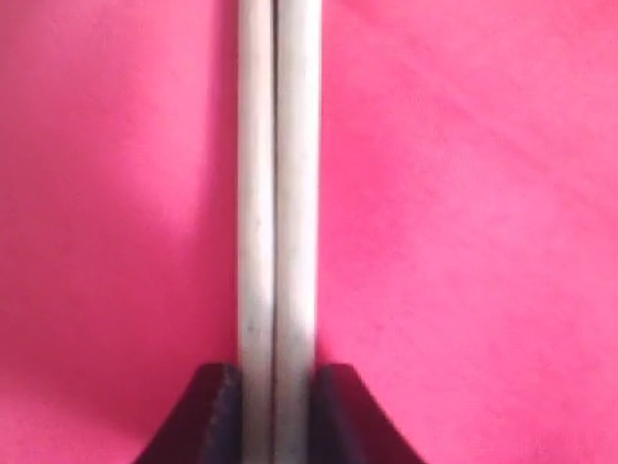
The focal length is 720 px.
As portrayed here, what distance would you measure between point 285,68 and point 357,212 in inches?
1.00

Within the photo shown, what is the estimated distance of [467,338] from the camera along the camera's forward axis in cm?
11.9

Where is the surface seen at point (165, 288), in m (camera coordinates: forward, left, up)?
(0.117, 0.023, -0.009)

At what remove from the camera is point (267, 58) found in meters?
0.108

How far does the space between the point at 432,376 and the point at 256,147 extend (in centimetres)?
4.7

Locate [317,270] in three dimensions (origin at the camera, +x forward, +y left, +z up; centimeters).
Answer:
(11.7, -0.1, -0.6)

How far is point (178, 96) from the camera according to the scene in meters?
0.113

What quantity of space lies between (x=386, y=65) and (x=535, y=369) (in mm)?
55

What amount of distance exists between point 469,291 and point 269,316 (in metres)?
0.033

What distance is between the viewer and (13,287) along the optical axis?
11.6 centimetres

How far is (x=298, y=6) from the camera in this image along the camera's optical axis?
0.350 feet

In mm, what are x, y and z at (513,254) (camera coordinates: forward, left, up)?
(118, -33, -4)

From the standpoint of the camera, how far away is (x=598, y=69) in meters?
0.115

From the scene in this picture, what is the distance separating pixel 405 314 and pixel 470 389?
1.6 centimetres

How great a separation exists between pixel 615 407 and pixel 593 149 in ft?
0.138

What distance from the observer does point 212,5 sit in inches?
4.40

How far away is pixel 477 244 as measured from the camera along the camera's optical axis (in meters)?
0.118

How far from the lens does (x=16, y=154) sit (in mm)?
114
